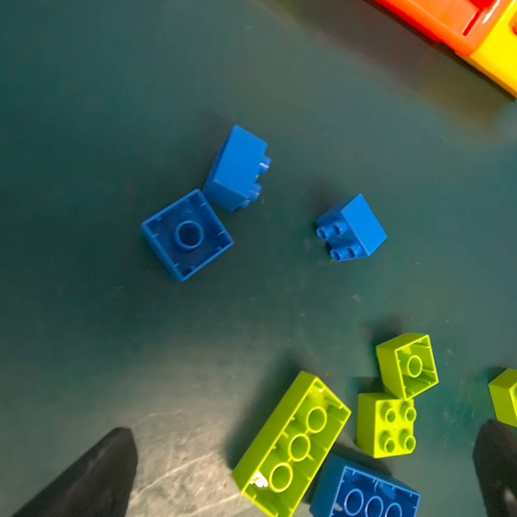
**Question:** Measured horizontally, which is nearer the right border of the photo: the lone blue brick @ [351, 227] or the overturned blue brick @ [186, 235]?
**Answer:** the lone blue brick

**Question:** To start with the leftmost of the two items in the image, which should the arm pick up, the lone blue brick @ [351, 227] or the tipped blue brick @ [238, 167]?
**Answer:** the tipped blue brick

